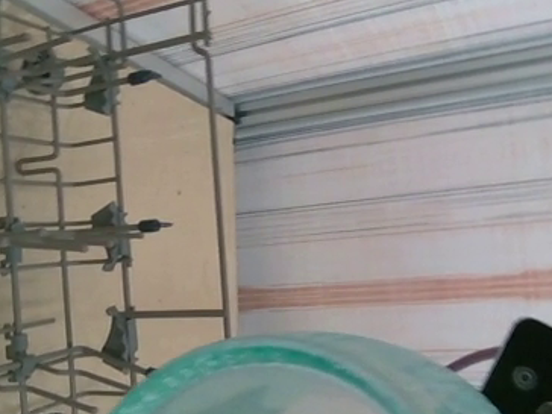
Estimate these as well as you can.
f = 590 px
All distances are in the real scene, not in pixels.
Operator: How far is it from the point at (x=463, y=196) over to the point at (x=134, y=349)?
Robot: Around 45.0 centimeters.
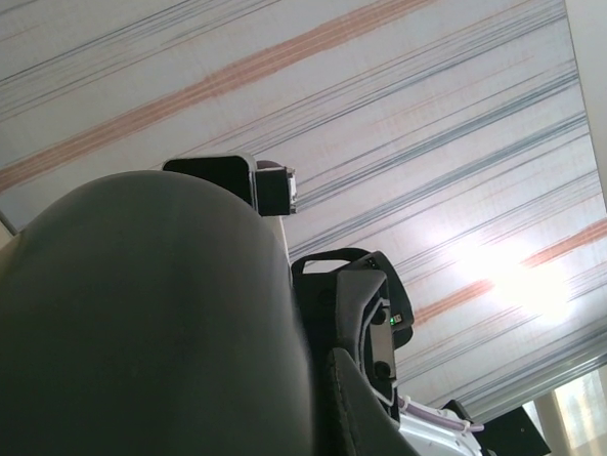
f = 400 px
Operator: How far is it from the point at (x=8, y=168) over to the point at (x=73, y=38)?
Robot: Around 21.4 centimeters.
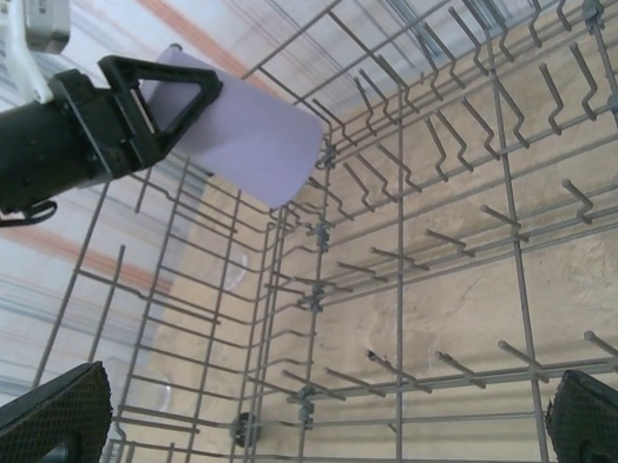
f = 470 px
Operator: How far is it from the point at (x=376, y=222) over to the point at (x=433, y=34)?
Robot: Around 25.4 centimeters.
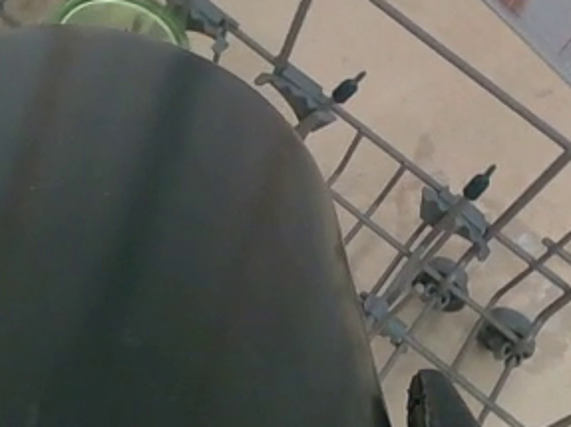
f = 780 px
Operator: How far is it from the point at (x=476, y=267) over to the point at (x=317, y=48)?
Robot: Around 19.1 centimeters.
